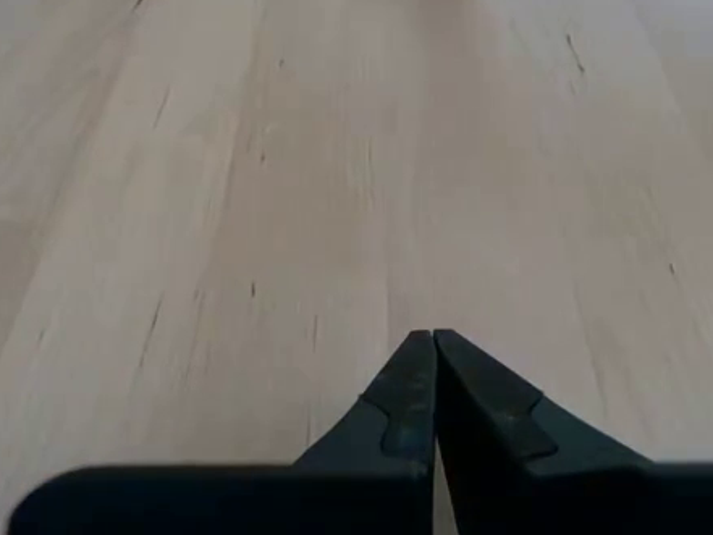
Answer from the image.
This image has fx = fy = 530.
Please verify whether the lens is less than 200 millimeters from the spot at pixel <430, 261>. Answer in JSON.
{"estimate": true}
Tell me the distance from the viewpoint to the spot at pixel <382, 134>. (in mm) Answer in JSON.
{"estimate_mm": 162}
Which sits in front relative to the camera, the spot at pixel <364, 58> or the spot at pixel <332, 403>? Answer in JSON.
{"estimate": "spot at pixel <332, 403>"}
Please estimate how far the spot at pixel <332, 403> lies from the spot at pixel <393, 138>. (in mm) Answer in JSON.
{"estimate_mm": 85}
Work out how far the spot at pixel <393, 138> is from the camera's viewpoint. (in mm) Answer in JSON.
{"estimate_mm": 161}
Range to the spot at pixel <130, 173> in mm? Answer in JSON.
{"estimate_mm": 162}
